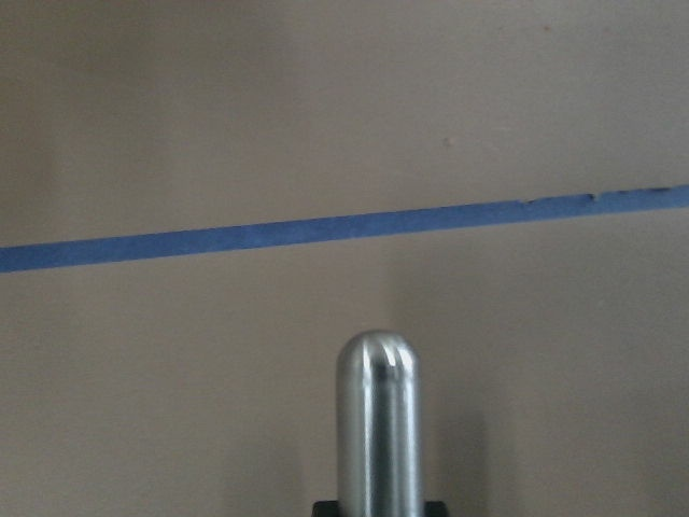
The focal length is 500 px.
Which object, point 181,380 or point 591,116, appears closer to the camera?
point 181,380

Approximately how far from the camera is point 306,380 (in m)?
0.20

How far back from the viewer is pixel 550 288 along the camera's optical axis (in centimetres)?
20.9

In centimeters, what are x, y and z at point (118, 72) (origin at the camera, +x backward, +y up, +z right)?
(-20.3, 7.7, -9.2)

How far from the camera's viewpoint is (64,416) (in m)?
0.19

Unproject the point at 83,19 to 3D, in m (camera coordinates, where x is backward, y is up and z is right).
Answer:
(-0.204, 0.099, -0.107)

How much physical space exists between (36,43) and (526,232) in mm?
216

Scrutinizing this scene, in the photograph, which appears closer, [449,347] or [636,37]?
[449,347]

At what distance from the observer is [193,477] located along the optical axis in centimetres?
19.0

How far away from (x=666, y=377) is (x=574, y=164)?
9.8cm

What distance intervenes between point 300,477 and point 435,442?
0.06 m

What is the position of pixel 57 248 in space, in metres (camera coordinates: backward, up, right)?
(-0.195, 0.005, -0.112)

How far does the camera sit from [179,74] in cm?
20.5

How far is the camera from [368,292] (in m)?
0.20

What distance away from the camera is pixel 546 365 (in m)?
0.21

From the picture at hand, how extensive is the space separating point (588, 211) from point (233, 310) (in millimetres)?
155

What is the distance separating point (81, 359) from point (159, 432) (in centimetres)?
4.1

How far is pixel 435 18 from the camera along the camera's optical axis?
0.22 metres

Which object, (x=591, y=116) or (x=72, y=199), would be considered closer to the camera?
(x=72, y=199)

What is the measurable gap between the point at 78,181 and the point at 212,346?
0.08 meters

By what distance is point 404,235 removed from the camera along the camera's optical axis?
207 mm
